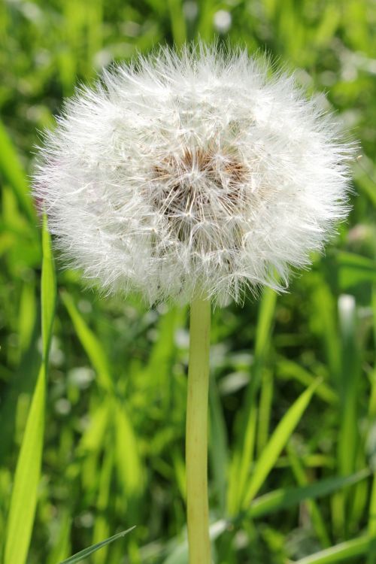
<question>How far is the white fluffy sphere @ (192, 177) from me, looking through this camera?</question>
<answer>17.4cm</answer>
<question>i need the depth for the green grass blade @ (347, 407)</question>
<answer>22.5cm</answer>
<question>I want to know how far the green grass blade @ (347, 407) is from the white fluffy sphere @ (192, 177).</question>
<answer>7.5cm</answer>
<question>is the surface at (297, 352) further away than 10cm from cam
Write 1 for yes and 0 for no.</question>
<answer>1</answer>
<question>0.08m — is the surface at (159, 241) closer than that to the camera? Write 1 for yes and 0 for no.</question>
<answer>0</answer>
